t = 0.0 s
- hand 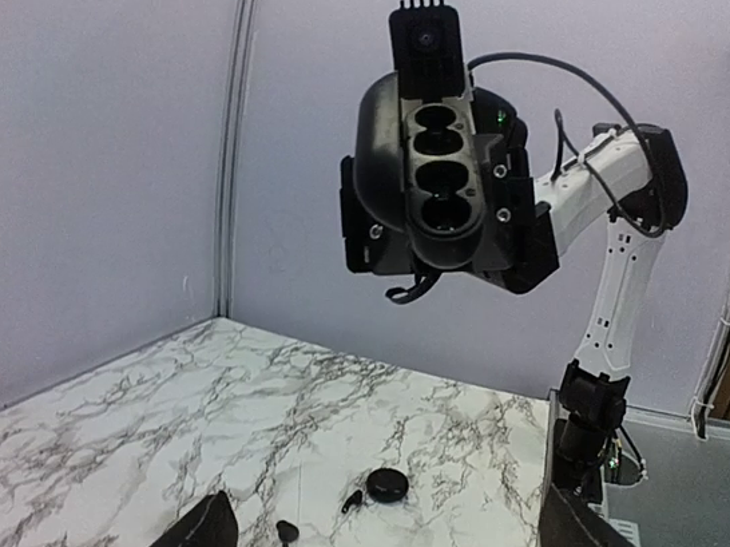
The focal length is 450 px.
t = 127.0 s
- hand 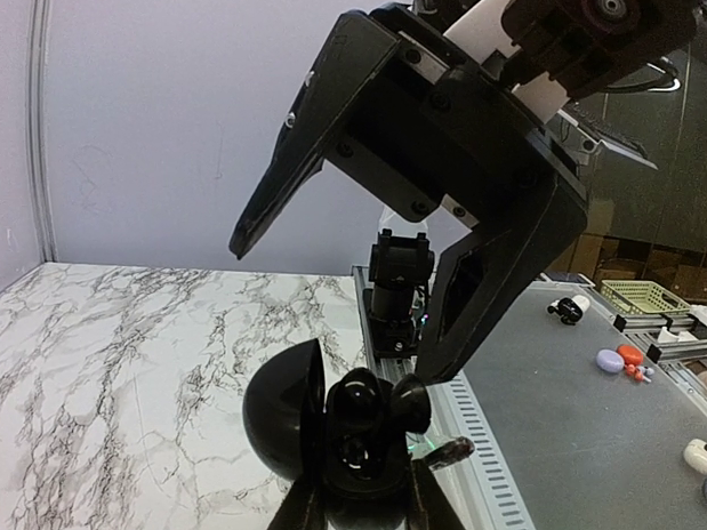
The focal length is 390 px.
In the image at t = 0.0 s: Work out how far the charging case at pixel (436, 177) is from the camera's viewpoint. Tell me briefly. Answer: Around 6.5 in.
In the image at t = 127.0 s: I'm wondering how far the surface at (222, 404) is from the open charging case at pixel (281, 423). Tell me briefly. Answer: It comes to 14.1 in.
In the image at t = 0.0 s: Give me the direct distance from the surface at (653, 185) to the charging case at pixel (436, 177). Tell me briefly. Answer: roughly 14.4 in
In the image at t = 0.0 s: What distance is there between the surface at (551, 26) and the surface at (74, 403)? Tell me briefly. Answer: Looks like 37.9 in.
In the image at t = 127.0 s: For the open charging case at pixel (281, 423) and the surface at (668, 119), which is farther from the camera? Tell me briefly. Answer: The surface at (668, 119) is deeper.
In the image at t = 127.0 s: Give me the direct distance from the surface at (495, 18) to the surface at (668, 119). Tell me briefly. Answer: approx 135.9 in
